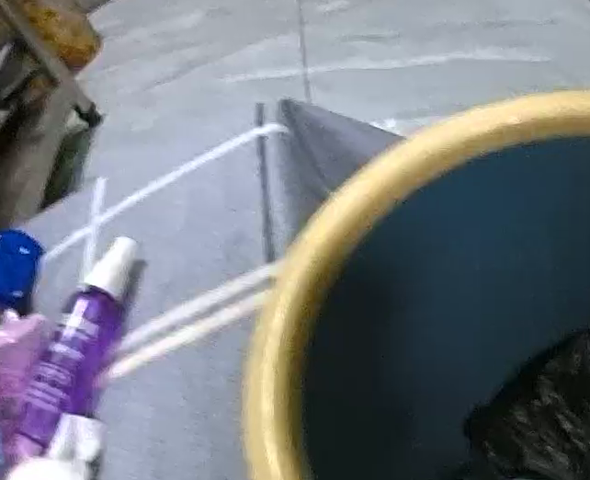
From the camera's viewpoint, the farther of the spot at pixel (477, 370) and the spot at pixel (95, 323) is the spot at pixel (477, 370).
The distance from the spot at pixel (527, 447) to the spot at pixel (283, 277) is 8.1 inches.
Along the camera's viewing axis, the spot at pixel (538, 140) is 9.5 inches out.
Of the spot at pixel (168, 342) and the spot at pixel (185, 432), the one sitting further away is the spot at pixel (168, 342).
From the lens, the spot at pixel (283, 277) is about 9.1 inches away.
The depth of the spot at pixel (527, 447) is 12.4 inches.
